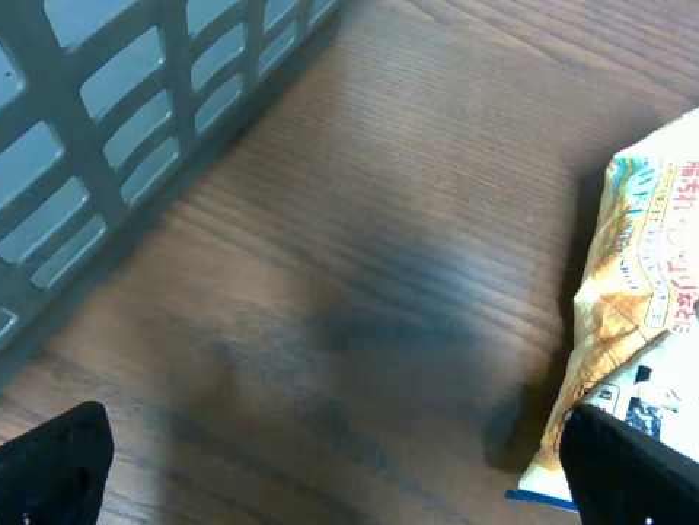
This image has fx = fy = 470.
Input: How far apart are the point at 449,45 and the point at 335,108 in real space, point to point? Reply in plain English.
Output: As the crow flies, the point at 449,45 to the point at 335,108 is 8.2 centimeters.
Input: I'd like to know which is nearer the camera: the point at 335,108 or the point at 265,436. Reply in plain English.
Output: In this photo, of the point at 335,108 and the point at 265,436, the one closer to the camera is the point at 265,436.
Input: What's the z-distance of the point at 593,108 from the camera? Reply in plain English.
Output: From the lens, the point at 593,108 is about 26.0 centimeters away.
